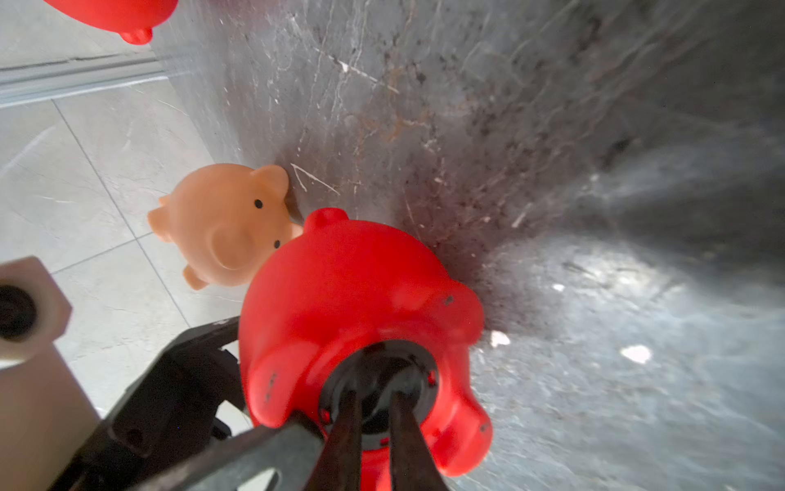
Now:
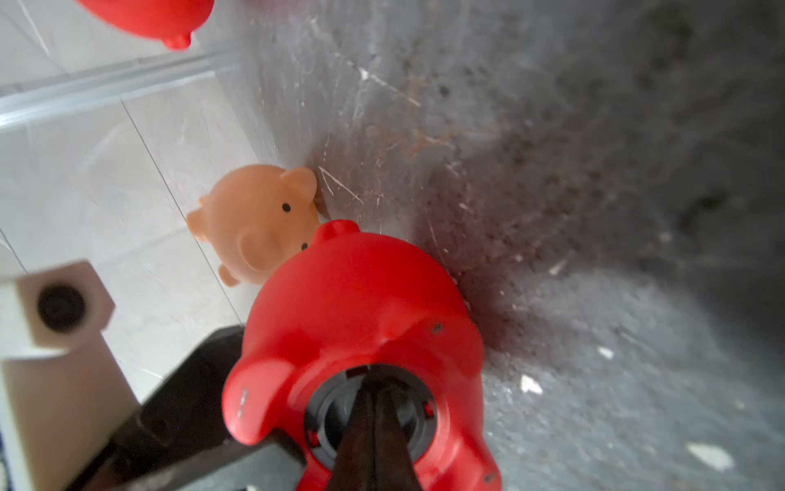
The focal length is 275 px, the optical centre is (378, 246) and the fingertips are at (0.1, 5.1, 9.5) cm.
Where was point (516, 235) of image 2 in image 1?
[484, 198]
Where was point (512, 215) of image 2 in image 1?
[481, 180]
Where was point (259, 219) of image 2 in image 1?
[231, 216]
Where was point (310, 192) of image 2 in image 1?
[282, 189]
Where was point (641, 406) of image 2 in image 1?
[586, 328]
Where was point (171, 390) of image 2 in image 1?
[145, 397]
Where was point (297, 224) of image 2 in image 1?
[270, 220]
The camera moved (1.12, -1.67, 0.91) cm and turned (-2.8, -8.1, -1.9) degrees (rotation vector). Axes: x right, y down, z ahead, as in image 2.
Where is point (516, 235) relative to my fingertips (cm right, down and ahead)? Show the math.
In image 1: (484, 198)
Lens distortion: small
With the camera's turn undone = (484, 198) rotated by (2.8, 8.1, 1.9) degrees = (535, 185)
Parallax in y = 185 − 235 = -50 px
Pixels from centre = 185 − 246 = -61 px
Depth = (focal length × move down − pixels from centre × move ahead) ÷ parallax = (275 × (-1.67) − (-61) × 0.91) ÷ (-50) = (-459.25 − (-55.51)) ÷ (-50) = -403.74 ÷ (-50) = 8.1 cm
Right of the camera = (x − centre x) × depth ÷ focal length = (516 − 378) × 8.1 ÷ 275 = 4.1 cm
Down from the camera = (y − centre y) × depth ÷ focal length = (235 − 246) × 8.1 ÷ 275 = -0.3 cm
Offset = (right, down, depth) − fingertips = (4.1, -0.3, 8.1) − (0.1, 5.1, 9.5) = (4.0, -5.4, -1.4) cm
Would closing now pinch that exact spot? no
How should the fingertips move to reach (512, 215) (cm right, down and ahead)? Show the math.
In image 1: (481, 180)
Lens distortion: small, but non-square pixels can throw off triangulation
Depth by eye ≈ 8.4 cm
Right of the camera = (x − centre x) × depth ÷ focal length = (512 − 378) × 8.4 ÷ 275 = 4.1 cm
Down from the camera = (y − centre y) × depth ÷ focal length = (215 − 246) × 8.4 ÷ 275 = -0.9 cm
Offset = (right, down, depth) − fingertips = (4.1, -0.9, 8.4) − (0.1, 5.1, 9.5) = (4.0, -6.0, -1.1) cm
Would closing now pinch that exact spot? no
